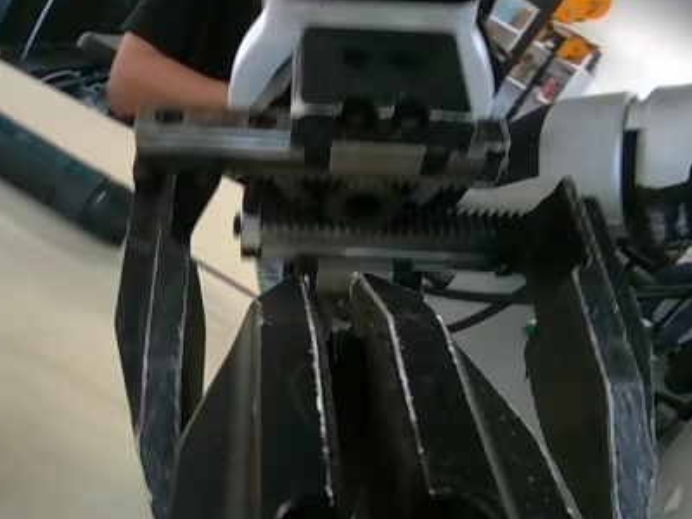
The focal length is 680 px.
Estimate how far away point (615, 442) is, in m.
0.103
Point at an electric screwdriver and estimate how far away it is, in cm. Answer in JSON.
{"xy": [9, 154], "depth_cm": 42.8}
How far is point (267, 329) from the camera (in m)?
0.075
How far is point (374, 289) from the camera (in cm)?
8.3
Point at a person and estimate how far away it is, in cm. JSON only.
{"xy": [189, 18], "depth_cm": 91.7}
